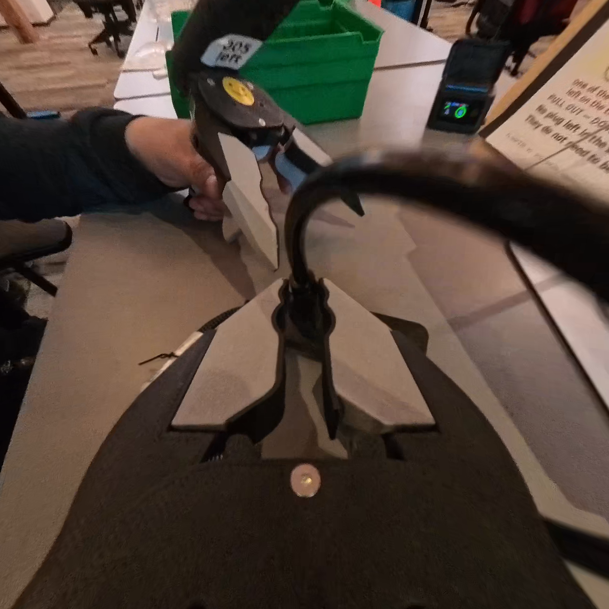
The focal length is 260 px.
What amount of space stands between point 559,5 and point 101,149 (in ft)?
8.894

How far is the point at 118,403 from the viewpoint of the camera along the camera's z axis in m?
0.187

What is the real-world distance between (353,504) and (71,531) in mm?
51

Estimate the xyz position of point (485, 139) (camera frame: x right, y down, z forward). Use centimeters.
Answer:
(14.0, -12.9, 19.9)

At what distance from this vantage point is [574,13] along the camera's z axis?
7.481 feet

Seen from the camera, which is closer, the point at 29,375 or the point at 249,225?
the point at 249,225

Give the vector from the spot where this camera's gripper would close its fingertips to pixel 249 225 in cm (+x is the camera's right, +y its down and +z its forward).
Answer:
(-3.6, -3.8, 1.7)

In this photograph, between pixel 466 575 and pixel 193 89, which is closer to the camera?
pixel 466 575

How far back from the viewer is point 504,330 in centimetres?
21.4

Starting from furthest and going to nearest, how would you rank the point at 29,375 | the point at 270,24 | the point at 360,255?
the point at 29,375
the point at 360,255
the point at 270,24

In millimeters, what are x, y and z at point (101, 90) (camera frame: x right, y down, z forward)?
(-1902, -2003, 2396)

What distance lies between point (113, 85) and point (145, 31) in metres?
2.596

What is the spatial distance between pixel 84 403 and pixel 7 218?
27.1cm

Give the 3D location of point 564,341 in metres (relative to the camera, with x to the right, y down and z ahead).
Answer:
(0.212, 0.030, 0.208)

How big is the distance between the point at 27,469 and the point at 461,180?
271mm

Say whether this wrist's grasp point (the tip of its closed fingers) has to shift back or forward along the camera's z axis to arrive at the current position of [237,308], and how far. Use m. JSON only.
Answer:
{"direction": "forward", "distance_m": 0.073}

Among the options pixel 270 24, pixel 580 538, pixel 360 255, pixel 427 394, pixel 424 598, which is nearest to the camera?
pixel 424 598

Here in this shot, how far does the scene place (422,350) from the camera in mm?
202

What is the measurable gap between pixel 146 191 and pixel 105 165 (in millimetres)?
42

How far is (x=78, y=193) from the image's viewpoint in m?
0.288

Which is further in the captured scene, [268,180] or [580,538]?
[268,180]

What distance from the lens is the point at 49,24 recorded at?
11.860 feet

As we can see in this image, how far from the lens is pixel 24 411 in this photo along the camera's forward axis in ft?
0.606

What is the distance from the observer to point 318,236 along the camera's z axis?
0.914 ft

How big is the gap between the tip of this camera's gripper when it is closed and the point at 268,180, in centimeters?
23.8

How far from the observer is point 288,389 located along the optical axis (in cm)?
19.1

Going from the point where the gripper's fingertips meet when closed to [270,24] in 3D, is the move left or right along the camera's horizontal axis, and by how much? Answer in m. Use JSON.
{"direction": "left", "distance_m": 0.022}
